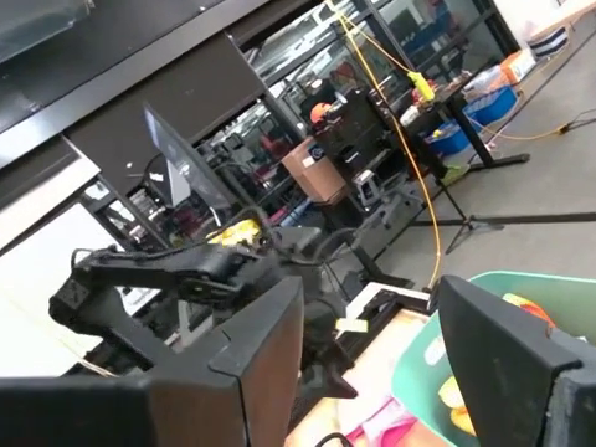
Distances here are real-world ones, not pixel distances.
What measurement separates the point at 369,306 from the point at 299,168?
1.804 meters

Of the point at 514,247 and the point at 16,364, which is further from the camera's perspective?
the point at 16,364

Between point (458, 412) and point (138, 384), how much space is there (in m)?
0.450

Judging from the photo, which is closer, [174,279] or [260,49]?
[174,279]

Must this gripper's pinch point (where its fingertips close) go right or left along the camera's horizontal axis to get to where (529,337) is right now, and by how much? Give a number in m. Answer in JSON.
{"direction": "right", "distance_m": 0.018}

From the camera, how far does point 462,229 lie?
2723 millimetres

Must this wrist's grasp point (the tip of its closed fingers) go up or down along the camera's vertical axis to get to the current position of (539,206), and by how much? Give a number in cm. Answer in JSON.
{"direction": "up", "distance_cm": 12.0}

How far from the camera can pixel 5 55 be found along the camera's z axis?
2.943 m

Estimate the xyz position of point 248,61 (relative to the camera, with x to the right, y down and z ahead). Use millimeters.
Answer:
(-424, -1435, 3624)

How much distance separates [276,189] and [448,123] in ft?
6.495

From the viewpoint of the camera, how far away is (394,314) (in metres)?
0.760

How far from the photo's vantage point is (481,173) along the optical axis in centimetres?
330.8

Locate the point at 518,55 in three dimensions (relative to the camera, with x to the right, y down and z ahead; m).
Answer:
(2.603, -1.992, 4.489)

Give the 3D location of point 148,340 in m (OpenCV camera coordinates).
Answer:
(-0.227, 0.180, 0.642)

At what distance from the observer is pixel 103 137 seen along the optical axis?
327.4 cm

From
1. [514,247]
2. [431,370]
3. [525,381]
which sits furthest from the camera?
[514,247]

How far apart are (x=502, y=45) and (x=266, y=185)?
351.4 cm

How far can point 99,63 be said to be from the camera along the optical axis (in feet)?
10.682

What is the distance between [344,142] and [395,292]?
1.710 metres

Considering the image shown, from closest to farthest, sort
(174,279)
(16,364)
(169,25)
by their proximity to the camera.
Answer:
(174,279), (16,364), (169,25)

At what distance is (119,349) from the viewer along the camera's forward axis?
62.6 centimetres

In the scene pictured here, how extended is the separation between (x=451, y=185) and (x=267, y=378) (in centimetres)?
374.5

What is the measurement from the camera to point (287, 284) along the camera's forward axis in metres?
0.097

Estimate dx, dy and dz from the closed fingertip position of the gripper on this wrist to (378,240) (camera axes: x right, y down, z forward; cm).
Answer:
(69.5, 13.0, 342.1)

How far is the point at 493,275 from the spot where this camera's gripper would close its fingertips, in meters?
0.394

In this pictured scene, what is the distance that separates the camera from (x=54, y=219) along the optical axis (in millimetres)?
3179

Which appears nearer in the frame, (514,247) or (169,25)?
(514,247)
